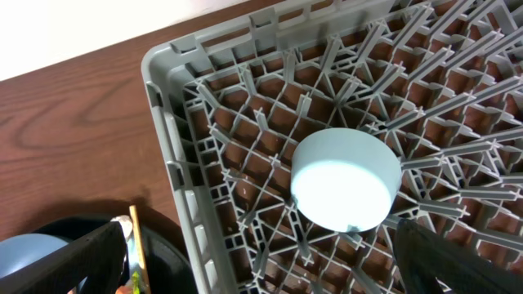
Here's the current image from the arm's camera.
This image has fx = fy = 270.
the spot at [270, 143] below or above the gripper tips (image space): above
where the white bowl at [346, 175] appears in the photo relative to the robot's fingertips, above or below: above
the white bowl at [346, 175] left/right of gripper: right
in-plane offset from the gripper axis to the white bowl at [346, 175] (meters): 0.08 right, 0.06 down
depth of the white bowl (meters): 0.25
